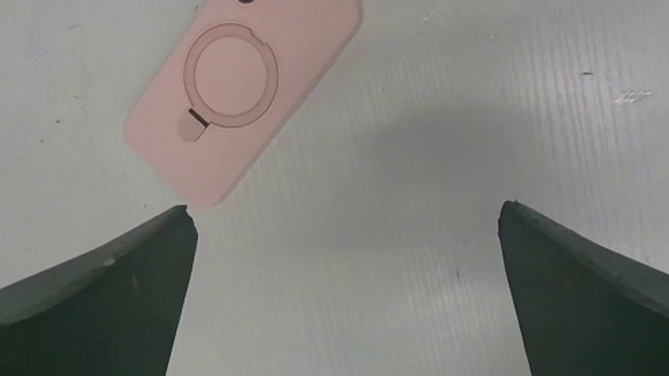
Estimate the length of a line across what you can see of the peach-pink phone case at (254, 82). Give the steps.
Actual size: about 7.7 cm
Opposite edges: (185, 33), (293, 110)
Apparent size = sqrt((293 - 185)^2 + (110 - 33)^2) = 133 px
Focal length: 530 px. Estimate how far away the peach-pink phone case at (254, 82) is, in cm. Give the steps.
Distance = focal length * actual size / apparent size = 530 * 7.7 / 133 = 30.7 cm
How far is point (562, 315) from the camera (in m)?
0.107
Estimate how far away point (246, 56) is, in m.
0.286
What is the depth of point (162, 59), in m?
0.310
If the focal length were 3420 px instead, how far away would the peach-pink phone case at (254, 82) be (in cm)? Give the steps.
Distance = focal length * actual size / apparent size = 3420 * 7.7 / 133 = 198.0 cm
